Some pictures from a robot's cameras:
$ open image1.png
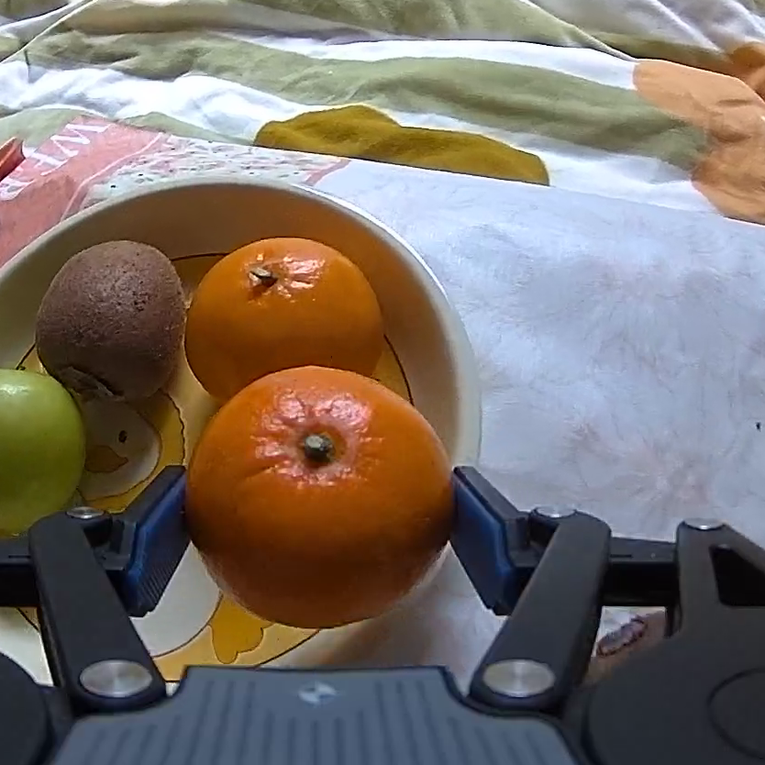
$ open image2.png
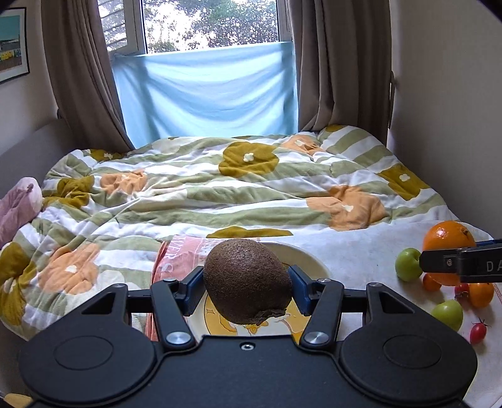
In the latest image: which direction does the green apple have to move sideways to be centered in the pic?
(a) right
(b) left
b

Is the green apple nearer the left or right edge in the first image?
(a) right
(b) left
b

